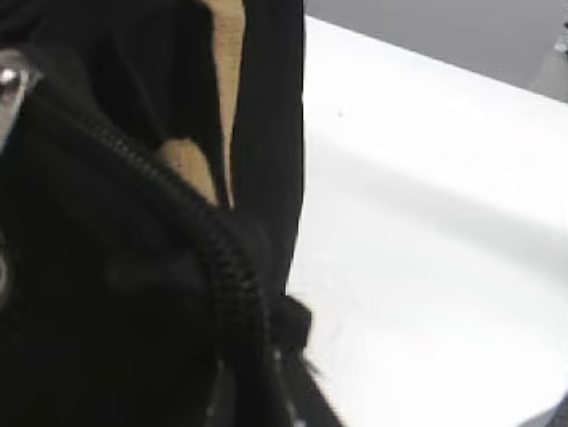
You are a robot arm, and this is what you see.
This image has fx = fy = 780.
camera to the spot at pixel x=531, y=374 distance pls
(A) 5 inches (B) 16 inches (C) 29 inches (D) 9 inches
B
How far are the spot at pixel x=417, y=74 and the spot at pixel x=531, y=374 from each other?
(A) 6 inches (B) 55 inches (C) 13 inches (D) 27 inches
C
Work out how far the spot at pixel x=267, y=337 is from the camera's viewpoint.
(A) 4 inches (B) 7 inches (C) 13 inches (D) 21 inches
A
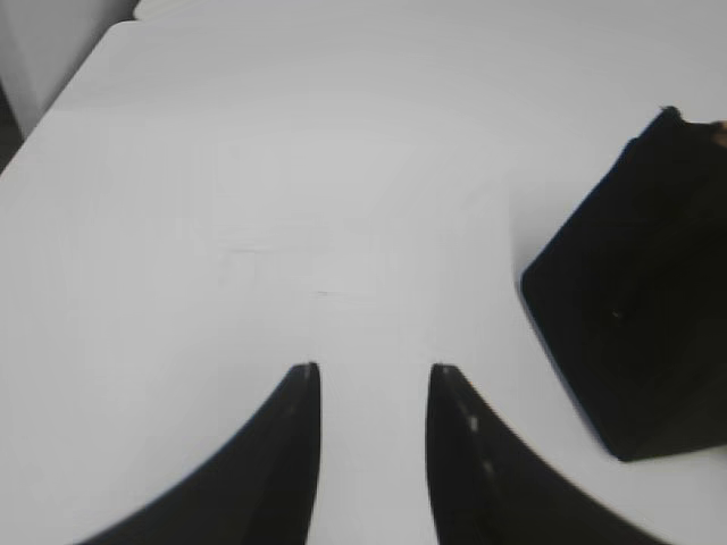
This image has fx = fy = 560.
camera to the black bag near x=637, y=295 distance pls
(A) 7 inches (B) 11 inches (C) 4 inches (D) 19 inches
B
How far are the spot at pixel x=78, y=200 and the black bag near x=637, y=295 from each other?
(A) 29 inches (B) 21 inches (C) 10 inches (D) 14 inches
D
Work out how far the spot at pixel x=444, y=284 is from the camera's viewpoint.
(A) 21 inches (B) 15 inches
B
